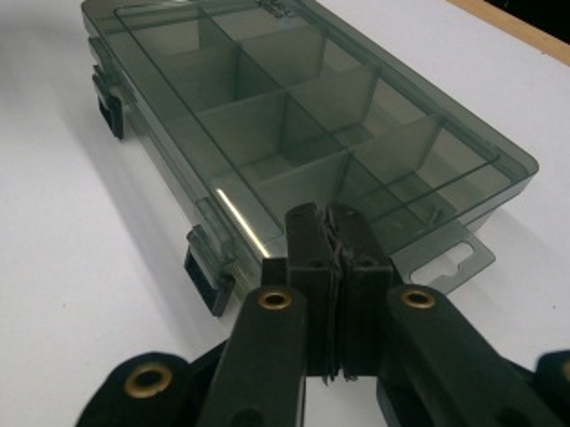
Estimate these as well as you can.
Let me know the depth of the surface at (415,330). (in centimetres)
6.2 cm.
Ranking the surface at (561,47) and the surface at (263,22) by distance from the camera, which comes out farther?
The surface at (561,47).
Please determine how far apart the surface at (561,47) and the surface at (142,28) are. (in centimetres)
41.2 cm.
how far away is the surface at (361,406) from the camera in this shot
(in centimetres)
14.3 cm.
distance from camera to the surface at (142,28) in centimetres?
22.2 cm.
Which has the larger depth value, the surface at (480,129) or the surface at (332,225)?
The surface at (480,129).
